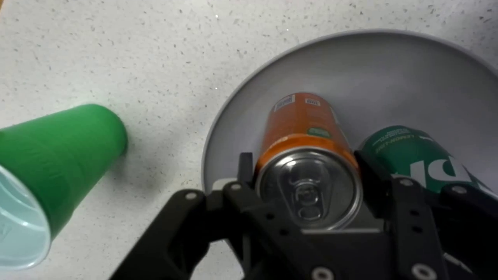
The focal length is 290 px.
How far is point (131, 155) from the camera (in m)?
0.272
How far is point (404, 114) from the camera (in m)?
0.219
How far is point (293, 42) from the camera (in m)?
0.213
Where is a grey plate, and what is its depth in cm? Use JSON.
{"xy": [395, 77], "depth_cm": 21.0}
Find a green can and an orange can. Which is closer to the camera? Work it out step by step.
Green can: at (414, 158), depth ≈ 18.4 cm
Orange can: at (306, 164), depth ≈ 14.1 cm
Depths: 14.1 < 18.4
Closer to the camera: orange can
